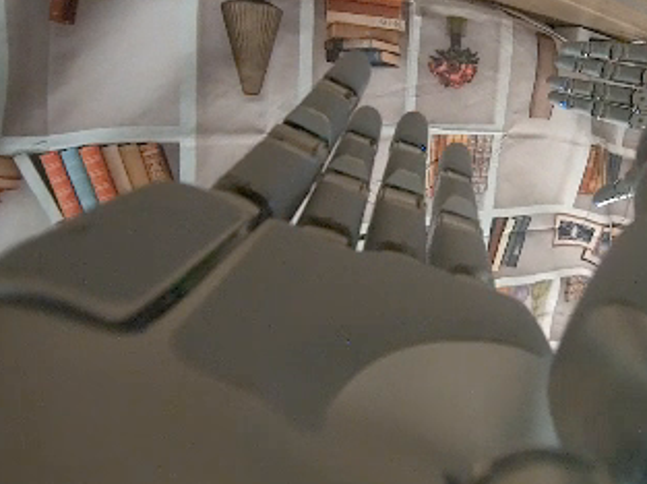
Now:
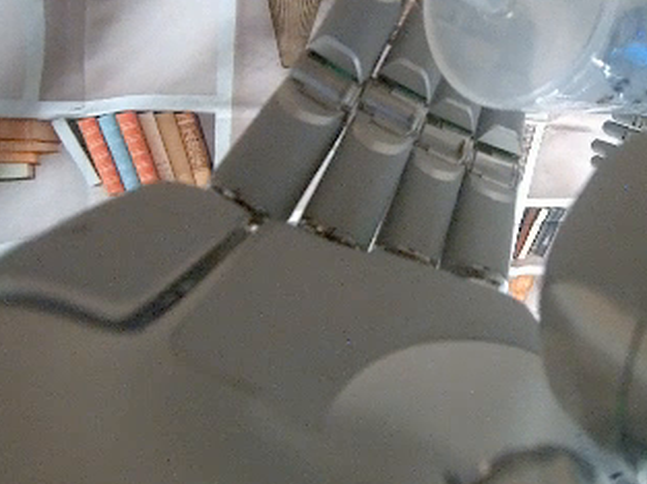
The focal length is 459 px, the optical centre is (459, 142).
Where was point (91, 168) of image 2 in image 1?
[54, 205]
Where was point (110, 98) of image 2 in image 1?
[74, 131]
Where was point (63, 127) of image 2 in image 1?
[25, 162]
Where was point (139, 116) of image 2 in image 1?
[103, 150]
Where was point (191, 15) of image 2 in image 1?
[153, 48]
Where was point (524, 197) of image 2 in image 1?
[490, 208]
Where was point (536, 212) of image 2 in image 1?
[503, 222]
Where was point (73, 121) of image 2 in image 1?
[35, 155]
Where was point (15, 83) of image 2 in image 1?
out of view
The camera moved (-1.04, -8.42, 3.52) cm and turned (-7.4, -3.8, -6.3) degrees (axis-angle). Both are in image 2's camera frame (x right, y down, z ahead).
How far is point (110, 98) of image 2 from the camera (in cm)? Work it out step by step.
Same point in image 1: (74, 131)
Lens distortion: small
Without the rotation = (74, 131) rotated by (7.4, 3.8, 6.3) degrees = (124, 34)
Shift in y = 34 - 98 = -64 px
Pixels from centre = 34 - 142 = -108 px
Depth = (focal length · move down - pixels from centre · move ahead) / shift = (459 · (-8.42) - (-108) · 3.52) / (-64) = (-3864.78 - (-380.16)) / (-64) = -3484.62 / (-64) = 54.4 cm
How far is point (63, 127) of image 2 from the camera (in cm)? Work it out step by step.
Same point in image 1: (25, 162)
Lens distortion: small
Without the rotation = (25, 162) rotated by (7.4, 3.8, 6.3) degrees = (79, 59)
Shift in y = 59 - 127 = -68 px
Pixels from centre = 59 - 142 = -83 px
Depth = (focal length · move down - pixels from centre · move ahead) / shift = (459 · (-8.42) - (-83) · 3.52) / (-68) = (-3864.78 - (-292.16)) / (-68) = -3572.62 / (-68) = 52.5 cm
